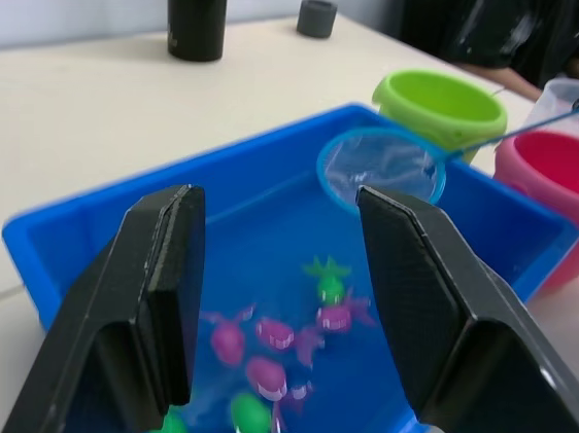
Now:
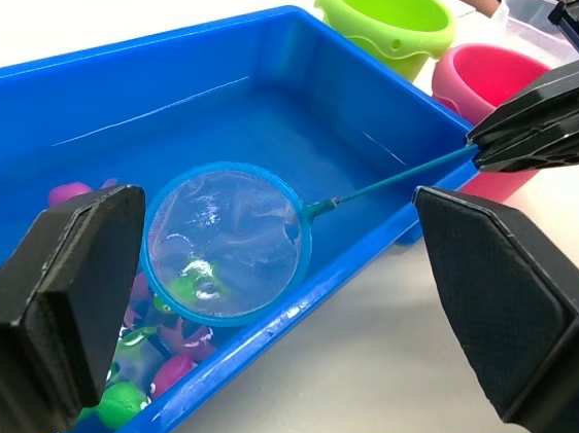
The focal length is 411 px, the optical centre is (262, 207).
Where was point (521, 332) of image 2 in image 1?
on the gripper
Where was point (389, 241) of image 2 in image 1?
hidden
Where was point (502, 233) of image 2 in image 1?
on the gripper
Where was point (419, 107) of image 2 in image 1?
[491, 193]
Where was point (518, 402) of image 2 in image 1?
on the gripper
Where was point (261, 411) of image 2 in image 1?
out of view
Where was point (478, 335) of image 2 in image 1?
on the gripper
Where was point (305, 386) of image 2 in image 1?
out of view
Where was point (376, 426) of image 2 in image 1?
out of view
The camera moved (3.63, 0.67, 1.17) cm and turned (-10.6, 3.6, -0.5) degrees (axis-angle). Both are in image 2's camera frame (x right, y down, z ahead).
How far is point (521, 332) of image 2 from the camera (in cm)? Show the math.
In image 1: it moves with the camera, so can't triangulate
Depth ≈ 6.4 cm
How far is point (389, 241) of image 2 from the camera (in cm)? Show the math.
In image 1: hidden, so can't triangulate
Depth ≈ 17.8 cm
